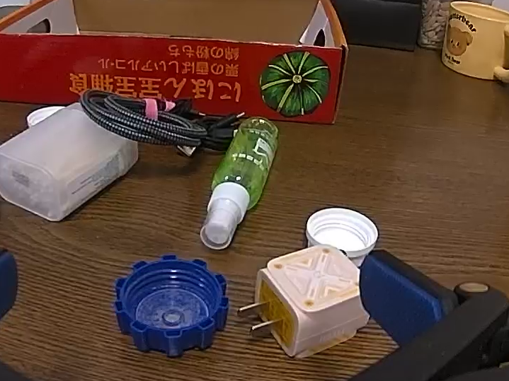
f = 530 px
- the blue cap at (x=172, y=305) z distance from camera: 0.24 metres
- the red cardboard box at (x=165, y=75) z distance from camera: 0.45 metres
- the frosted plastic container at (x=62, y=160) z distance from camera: 0.32 metres
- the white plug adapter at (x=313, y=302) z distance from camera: 0.21 metres
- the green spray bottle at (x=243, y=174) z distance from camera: 0.32 metres
